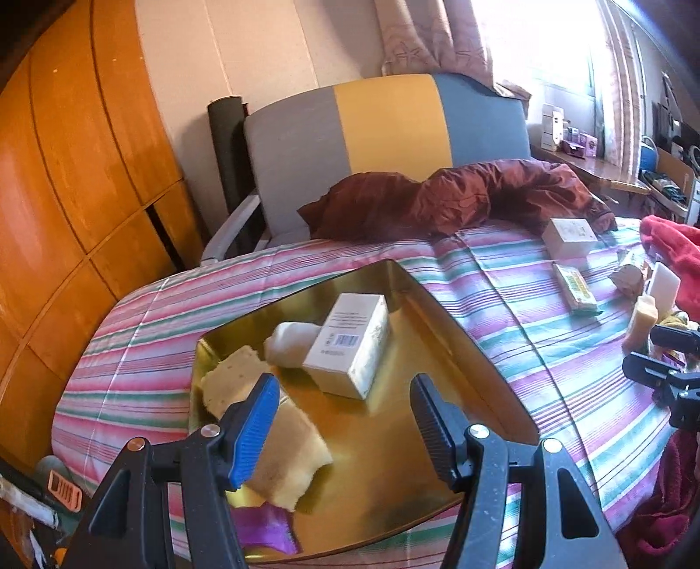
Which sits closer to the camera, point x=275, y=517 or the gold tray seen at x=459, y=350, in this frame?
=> point x=275, y=517
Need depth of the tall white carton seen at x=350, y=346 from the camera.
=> 9.5 in
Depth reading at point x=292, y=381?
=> 11.5 in
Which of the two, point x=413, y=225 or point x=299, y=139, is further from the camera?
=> point x=299, y=139
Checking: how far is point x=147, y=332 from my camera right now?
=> 17.5 in
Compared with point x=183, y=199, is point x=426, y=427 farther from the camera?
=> no
